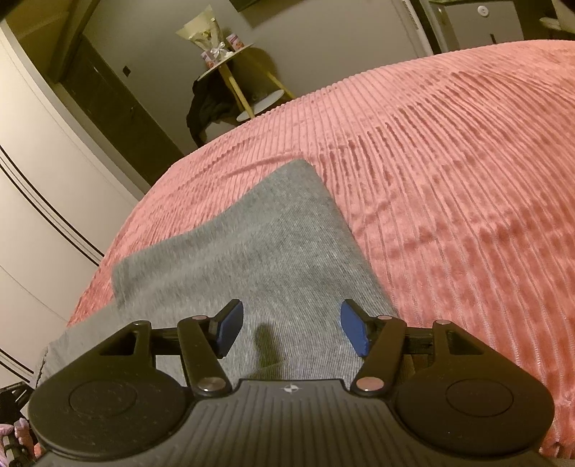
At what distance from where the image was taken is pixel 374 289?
0.153 m

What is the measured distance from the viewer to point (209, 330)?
0.092 metres

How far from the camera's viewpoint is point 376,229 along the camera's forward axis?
0.626 ft

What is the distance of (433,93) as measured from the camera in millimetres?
256

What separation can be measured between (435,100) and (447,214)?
0.182 m

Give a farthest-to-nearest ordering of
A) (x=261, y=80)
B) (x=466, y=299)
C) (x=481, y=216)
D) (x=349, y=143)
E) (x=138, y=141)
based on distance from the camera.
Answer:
(x=138, y=141)
(x=261, y=80)
(x=349, y=143)
(x=481, y=216)
(x=466, y=299)

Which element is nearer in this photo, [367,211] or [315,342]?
[315,342]

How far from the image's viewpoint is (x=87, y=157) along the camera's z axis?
1122 millimetres

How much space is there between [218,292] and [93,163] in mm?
1555

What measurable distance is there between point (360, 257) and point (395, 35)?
1.771m

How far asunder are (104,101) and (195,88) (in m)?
1.391

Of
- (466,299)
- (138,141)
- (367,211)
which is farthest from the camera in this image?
(138,141)

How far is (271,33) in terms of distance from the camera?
1394 millimetres

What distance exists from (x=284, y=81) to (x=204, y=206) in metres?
1.750

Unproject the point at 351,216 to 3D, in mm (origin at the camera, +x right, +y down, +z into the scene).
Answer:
(47, -21, 211)

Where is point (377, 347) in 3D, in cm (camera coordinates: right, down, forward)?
(2.5, 3.2, 7.3)

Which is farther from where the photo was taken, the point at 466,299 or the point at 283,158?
the point at 283,158

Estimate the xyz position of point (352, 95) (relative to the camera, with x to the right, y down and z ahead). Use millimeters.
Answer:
(88, -224, 350)

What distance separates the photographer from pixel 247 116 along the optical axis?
161.5cm

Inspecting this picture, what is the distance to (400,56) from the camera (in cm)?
129.8

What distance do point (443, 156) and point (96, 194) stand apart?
1598 mm

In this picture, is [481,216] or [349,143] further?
[349,143]

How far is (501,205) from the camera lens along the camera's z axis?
0.462 feet
